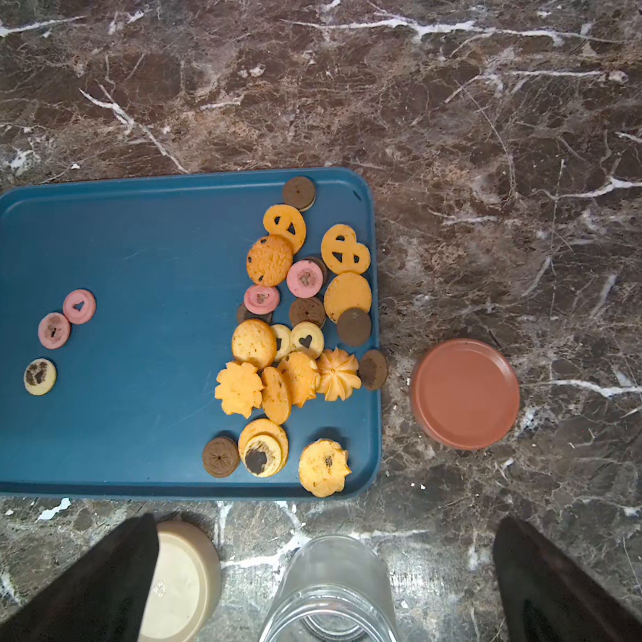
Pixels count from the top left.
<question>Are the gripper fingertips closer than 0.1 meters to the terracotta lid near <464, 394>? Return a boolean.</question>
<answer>false</answer>
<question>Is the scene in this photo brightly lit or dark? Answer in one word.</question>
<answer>Bright</answer>
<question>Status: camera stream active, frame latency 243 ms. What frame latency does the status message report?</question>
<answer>The status message reports a frame latency of 243 ms.</answer>
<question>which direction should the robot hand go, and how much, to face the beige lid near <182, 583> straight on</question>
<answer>left by 0.110 meters / down by 0.200 meters</answer>
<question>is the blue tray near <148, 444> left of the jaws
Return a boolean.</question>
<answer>true</answer>
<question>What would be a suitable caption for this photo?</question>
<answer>Assorted cookies lie on a blue tray on a brown marbled surface, with a glass and round lid-like objects nearby.</answer>
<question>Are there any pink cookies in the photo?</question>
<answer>Yes, there are several pink cookies.</answer>
